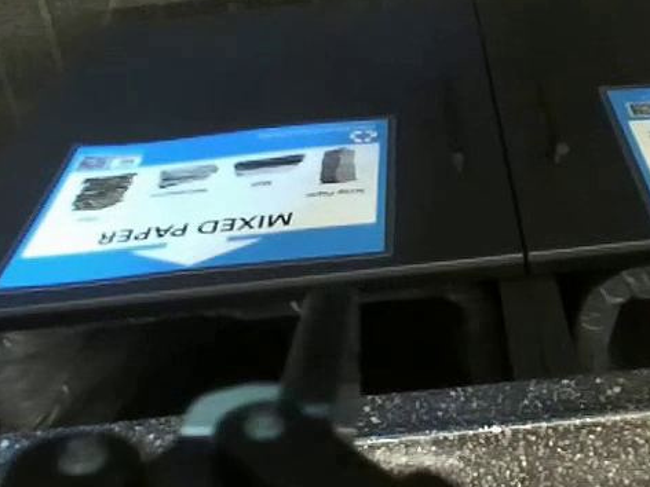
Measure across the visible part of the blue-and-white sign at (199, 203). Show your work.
Real size ≈ 27.8 cm
Opposite edges: (36, 219), (386, 185)
Size in the image = √((386 − 36)² + (219 − 185)²) = 352 px
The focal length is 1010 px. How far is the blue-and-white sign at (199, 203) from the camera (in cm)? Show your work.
Distance = focal length × real size / size in the image = 1010 × 27.8 / 352 = 79.8 cm
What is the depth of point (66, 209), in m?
0.81
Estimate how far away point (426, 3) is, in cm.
115.2
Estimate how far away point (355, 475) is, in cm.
10.2
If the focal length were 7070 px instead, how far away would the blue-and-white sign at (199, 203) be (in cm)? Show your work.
Distance = focal length × real size / size in the image = 7070 × 27.8 / 352 = 558.4 cm
